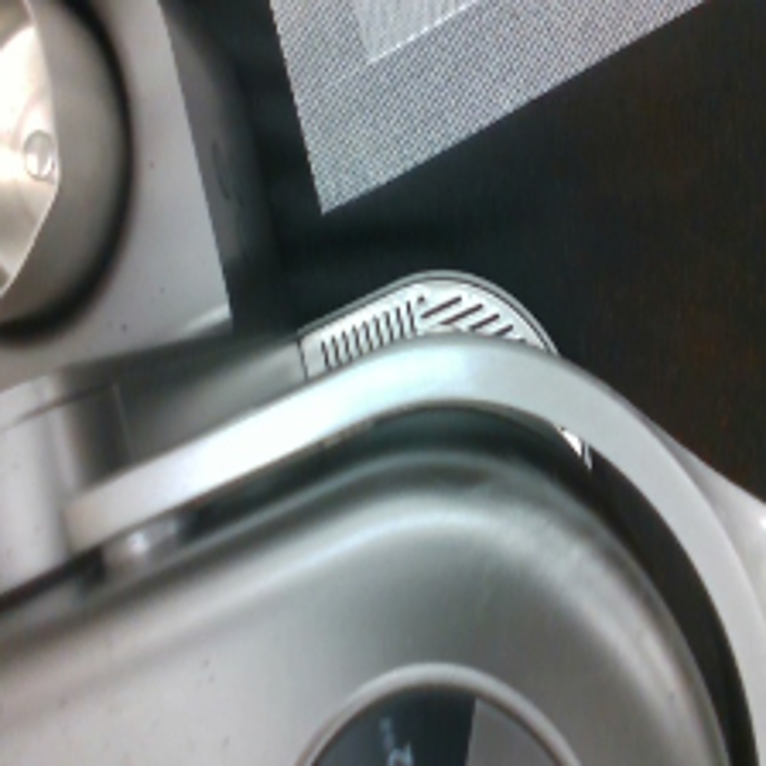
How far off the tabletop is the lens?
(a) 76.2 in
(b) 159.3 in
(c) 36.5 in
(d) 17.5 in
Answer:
d
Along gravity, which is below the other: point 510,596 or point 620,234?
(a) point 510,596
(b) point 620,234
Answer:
b
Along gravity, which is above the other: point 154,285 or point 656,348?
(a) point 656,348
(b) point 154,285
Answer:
b
